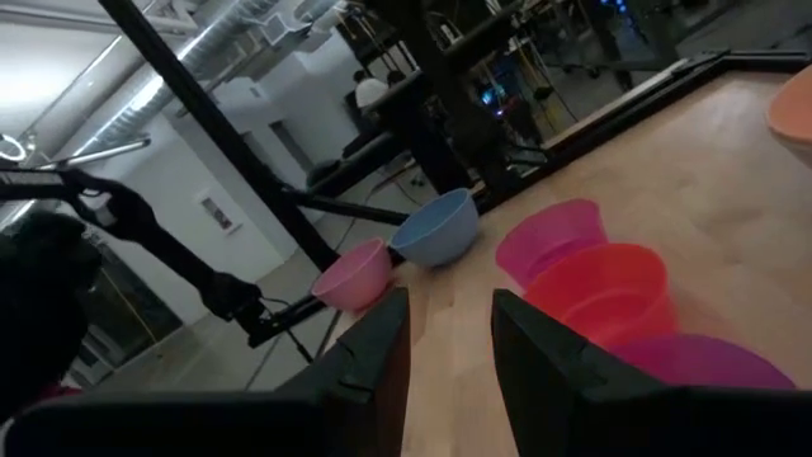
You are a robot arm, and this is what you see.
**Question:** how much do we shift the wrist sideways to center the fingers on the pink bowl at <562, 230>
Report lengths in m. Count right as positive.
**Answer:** +0.164

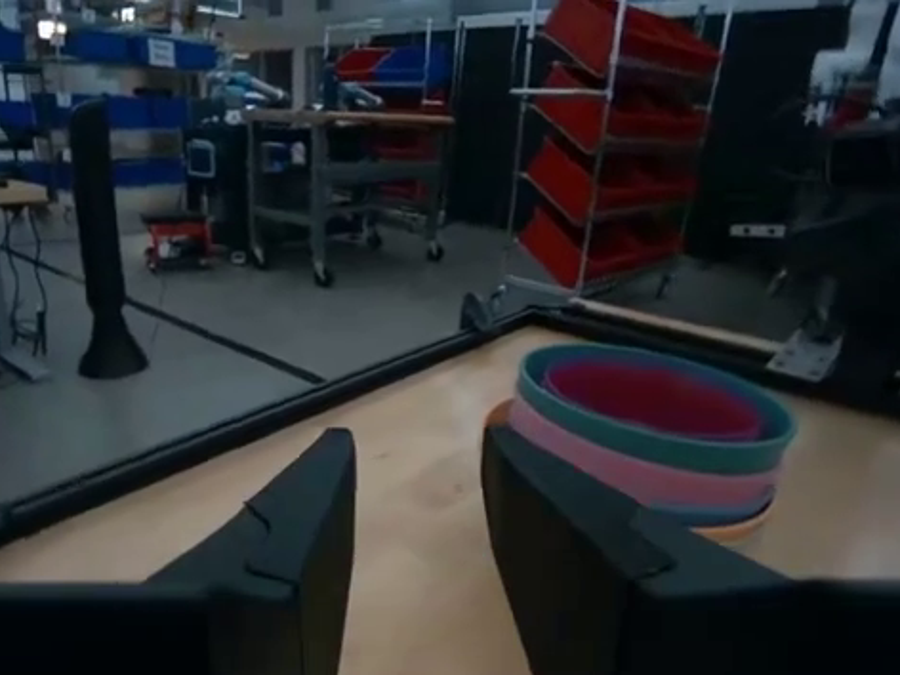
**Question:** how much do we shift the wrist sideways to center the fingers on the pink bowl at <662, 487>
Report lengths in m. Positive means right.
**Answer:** +0.129

